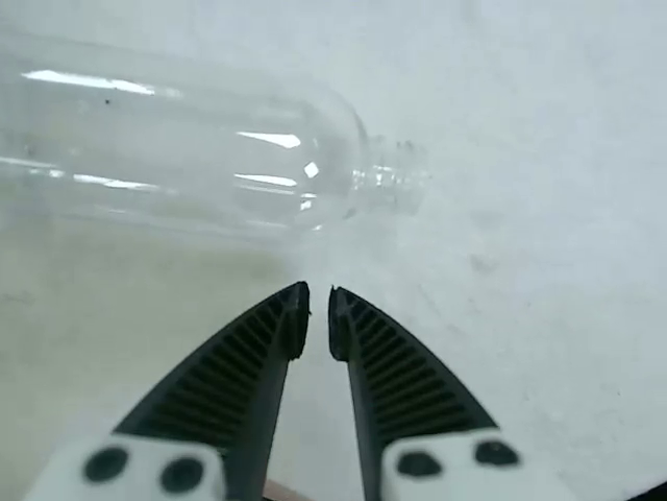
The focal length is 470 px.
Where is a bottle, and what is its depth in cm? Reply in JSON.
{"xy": [163, 143], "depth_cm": 14.1}
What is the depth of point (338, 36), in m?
0.14
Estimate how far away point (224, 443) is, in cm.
8.2
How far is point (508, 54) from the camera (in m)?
0.14
